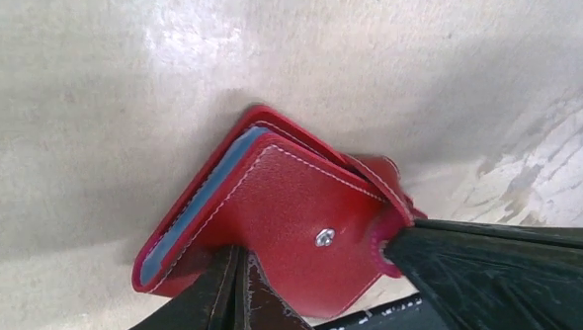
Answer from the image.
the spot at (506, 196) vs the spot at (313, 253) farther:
spot at (506, 196)
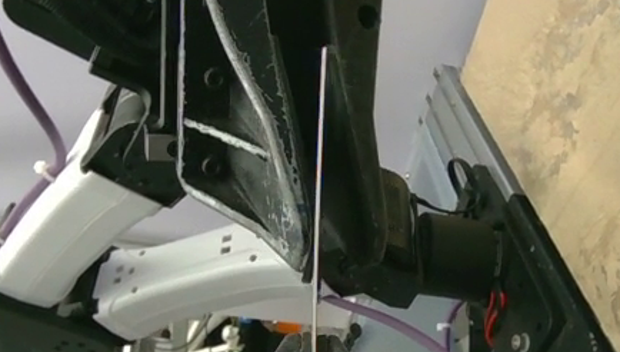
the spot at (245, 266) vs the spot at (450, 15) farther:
spot at (450, 15)
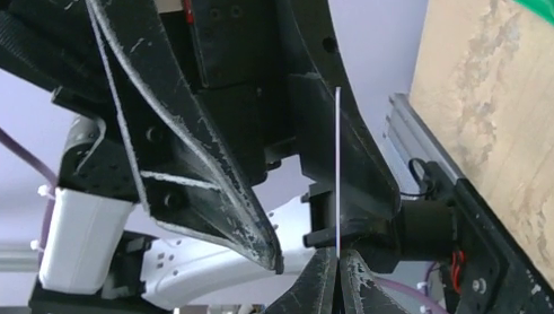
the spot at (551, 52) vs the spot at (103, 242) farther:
spot at (103, 242)
